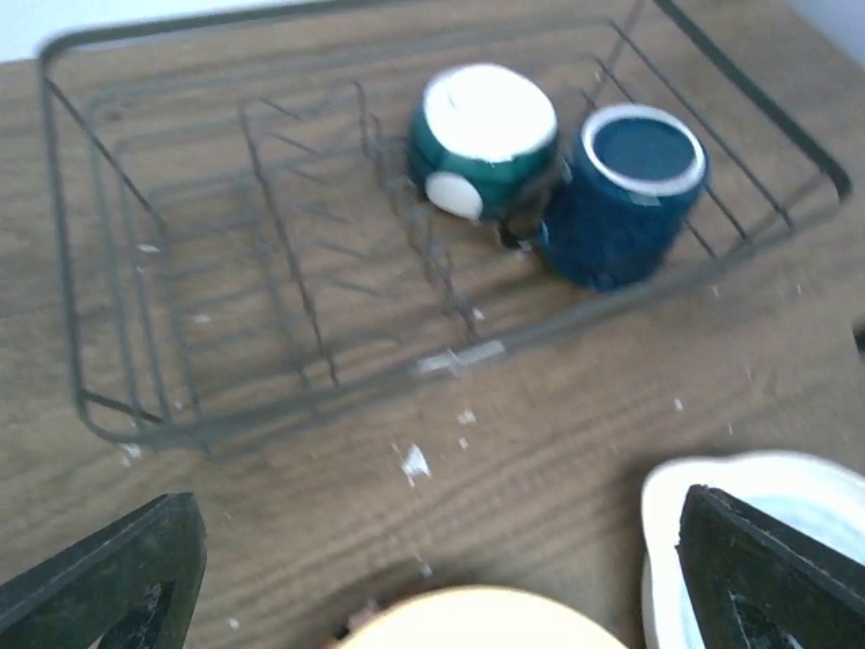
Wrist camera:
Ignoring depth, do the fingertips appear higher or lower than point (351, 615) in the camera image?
Higher
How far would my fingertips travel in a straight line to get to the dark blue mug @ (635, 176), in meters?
0.258 m
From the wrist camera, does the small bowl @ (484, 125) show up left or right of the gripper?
Right
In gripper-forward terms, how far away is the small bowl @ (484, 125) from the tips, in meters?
0.301 m
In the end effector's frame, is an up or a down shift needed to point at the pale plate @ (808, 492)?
Down
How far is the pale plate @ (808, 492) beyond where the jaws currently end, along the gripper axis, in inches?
6.7 in
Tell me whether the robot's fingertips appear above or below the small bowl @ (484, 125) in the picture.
Below
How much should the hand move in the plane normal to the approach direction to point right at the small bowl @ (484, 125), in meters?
0.030 m to the right, 0.047 m up
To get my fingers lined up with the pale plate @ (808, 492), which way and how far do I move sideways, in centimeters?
21.9 cm to the right
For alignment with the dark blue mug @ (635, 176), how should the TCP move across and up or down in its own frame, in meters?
0.110 m to the right, 0.025 m up
